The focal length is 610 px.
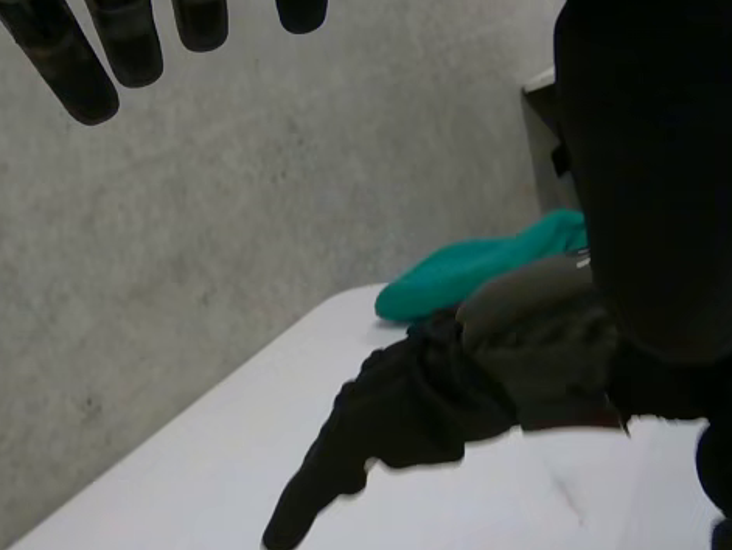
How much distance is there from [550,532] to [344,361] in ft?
1.28

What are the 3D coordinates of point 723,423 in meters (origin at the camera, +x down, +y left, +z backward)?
(0.032, -0.077, -0.138)

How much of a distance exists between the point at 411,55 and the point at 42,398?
97.9 centimetres

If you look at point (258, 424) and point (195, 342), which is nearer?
point (258, 424)

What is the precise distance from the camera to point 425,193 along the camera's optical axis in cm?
125.2

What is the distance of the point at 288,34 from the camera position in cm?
99.4

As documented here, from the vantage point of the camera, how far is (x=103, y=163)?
71.3 cm

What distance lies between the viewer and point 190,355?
0.78 meters

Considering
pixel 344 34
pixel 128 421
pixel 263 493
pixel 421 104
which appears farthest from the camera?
pixel 421 104

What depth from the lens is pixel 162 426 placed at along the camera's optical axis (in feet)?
2.41

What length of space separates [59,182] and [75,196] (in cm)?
2.3

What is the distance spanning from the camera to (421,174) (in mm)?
1251

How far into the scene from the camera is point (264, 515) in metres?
0.47

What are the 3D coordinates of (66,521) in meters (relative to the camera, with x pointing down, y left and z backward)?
(0.247, 0.301, -0.591)

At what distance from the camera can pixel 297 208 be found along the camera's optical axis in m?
0.96

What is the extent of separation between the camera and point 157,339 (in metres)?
0.74

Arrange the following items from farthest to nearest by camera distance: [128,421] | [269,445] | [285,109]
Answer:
1. [285,109]
2. [128,421]
3. [269,445]

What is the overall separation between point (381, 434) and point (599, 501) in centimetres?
23.3

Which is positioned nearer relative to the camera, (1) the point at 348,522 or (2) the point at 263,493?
(1) the point at 348,522

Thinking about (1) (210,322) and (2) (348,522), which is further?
(1) (210,322)

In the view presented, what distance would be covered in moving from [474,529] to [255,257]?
58.9 centimetres

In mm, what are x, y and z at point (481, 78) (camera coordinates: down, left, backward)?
(-481, -278, -1503)

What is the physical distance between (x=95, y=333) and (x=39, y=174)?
0.19 m
